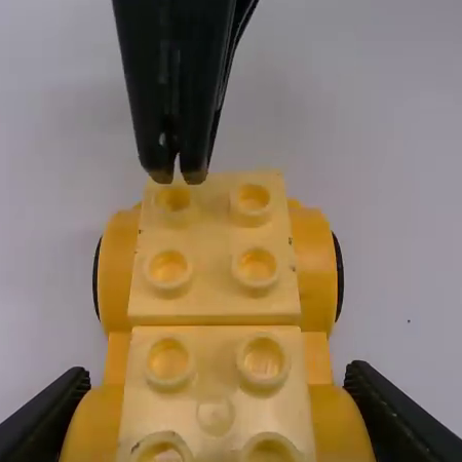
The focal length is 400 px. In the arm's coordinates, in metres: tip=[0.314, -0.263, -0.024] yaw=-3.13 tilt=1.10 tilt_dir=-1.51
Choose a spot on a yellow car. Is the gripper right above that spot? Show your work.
Yellow car: pixel (216, 249)
Where the gripper would land: (217, 387)
Gap right in the image: about 0.003 m
Gap up in the image: about 0.017 m
Image right, in the arm's axes = (cos(yaw), sin(yaw)) = (cos(-3.13), sin(-3.13)) = (-1.000, -0.012)
Image up, in the arm's axes = (-sin(yaw), cos(yaw)) = (0.012, -1.000)
Move = gap right * image right + gap up * image up = 0.003 * (-1.000, -0.012) + 0.017 * (0.012, -1.000) = (-0.003, -0.017) m
New position = tip + move = (0.314, -0.263) + (-0.003, -0.017) = (0.311, -0.280) m
Distance to move = sqrt((-0.003)^2 + (-0.017)^2) = 0.017 m
Lined up (within 0.02 m)? 0.017 < 0.02, so yes
